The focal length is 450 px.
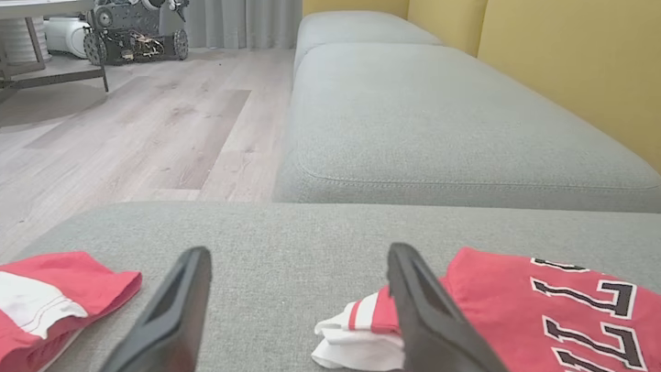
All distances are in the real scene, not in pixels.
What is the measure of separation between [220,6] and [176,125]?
2052mm

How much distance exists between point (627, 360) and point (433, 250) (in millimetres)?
155

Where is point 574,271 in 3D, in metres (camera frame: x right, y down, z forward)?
(0.150, 0.053, 0.282)

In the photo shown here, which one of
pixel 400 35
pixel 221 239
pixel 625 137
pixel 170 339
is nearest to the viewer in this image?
pixel 170 339

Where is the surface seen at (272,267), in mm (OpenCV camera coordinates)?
(-45, 63, 342)

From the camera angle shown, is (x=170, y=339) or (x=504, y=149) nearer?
(x=170, y=339)

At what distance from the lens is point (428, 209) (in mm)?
466

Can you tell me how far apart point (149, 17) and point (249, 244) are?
3.130 m

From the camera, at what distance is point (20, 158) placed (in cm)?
145.7

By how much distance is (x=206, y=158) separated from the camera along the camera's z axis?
1506 mm

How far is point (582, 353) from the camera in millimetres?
234

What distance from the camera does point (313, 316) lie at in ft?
0.950

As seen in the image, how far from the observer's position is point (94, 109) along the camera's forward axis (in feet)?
6.475

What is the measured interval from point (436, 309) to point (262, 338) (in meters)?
0.210

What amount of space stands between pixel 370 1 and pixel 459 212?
8.254 feet

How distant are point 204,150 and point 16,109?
108.9 cm

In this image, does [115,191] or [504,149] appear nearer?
[504,149]

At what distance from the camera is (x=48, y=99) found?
2.110 meters

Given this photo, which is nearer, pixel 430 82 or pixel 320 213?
pixel 320 213

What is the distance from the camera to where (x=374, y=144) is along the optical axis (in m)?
0.669

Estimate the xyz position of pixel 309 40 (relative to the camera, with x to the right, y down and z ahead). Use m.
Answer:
(-0.084, -0.561, 1.785)

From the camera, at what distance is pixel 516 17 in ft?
4.247

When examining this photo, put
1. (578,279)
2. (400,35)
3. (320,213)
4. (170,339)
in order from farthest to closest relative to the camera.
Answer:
(400,35), (320,213), (578,279), (170,339)
